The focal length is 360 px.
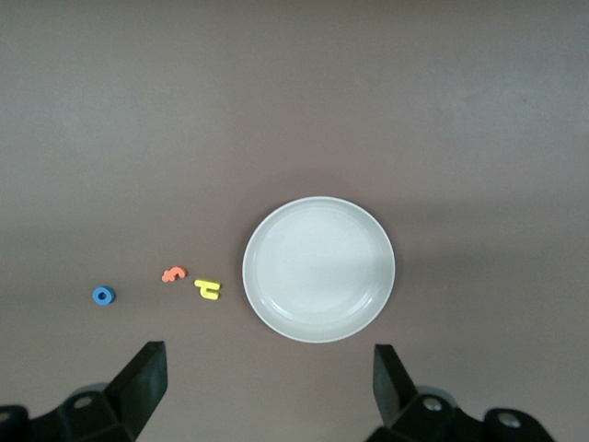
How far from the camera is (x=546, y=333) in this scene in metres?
0.51

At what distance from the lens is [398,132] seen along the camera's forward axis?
452 millimetres

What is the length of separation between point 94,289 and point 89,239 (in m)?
0.07

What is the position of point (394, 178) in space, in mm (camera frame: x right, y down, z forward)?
(127, -58, 463)

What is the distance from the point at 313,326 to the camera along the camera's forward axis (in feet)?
1.60

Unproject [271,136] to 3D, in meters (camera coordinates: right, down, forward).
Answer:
(-0.032, -0.108, 0.448)

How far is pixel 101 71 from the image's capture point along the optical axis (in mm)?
426

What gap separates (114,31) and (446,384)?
64.7 cm

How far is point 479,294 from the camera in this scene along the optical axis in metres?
0.50

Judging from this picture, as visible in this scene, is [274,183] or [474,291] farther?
[474,291]

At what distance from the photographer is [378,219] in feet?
1.55

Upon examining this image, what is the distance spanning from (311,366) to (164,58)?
1.478 ft

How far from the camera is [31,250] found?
18.33 inches

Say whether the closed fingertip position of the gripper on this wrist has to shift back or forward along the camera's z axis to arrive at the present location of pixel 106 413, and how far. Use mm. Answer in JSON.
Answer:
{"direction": "back", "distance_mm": 62}

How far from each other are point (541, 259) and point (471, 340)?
14.9cm

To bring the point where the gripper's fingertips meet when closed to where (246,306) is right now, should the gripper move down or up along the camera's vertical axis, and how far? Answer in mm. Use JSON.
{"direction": "down", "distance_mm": 55}

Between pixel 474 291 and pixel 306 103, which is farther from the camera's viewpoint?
pixel 474 291

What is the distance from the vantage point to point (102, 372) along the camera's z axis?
503 millimetres

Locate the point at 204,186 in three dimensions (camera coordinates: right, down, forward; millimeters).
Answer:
(-118, -46, 457)

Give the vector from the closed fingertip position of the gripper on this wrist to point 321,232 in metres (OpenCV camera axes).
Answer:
(0.043, -0.047, 0.305)

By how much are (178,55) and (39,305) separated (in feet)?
1.25

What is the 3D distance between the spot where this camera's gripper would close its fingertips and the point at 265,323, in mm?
344

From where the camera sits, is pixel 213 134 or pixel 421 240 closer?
pixel 213 134

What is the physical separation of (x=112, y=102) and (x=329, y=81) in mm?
267

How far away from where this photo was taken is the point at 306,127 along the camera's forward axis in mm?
447
